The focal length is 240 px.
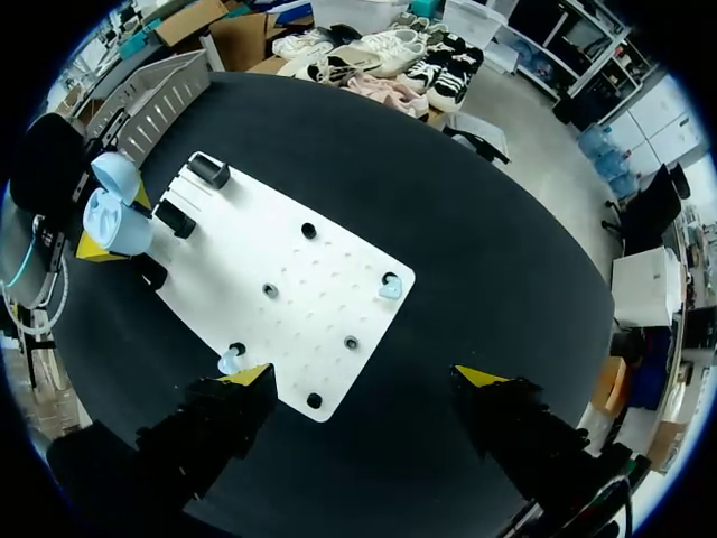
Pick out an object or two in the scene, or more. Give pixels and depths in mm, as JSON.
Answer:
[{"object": "board", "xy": [279, 279], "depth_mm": 194}]

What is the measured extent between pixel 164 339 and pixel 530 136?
7.239ft

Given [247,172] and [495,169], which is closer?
[247,172]

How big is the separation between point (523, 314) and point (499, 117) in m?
1.83

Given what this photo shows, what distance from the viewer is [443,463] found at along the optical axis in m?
0.19

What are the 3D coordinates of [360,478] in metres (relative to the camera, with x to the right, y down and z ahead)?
(-0.003, 0.202, 0.181)

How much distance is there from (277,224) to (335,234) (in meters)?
0.06

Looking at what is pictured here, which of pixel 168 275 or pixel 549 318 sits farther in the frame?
pixel 549 318

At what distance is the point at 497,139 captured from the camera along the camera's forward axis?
1122mm

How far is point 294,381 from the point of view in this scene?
0.600ft

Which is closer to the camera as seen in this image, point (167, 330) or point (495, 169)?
point (167, 330)

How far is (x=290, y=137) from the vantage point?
0.22 meters

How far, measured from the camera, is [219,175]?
0.564 feet

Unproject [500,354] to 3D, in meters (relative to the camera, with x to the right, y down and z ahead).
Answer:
(0.142, 0.076, 0.207)

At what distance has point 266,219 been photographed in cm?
20.0

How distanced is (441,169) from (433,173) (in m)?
0.01

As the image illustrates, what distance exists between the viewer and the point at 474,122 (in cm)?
112.4

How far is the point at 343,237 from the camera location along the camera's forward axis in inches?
7.98
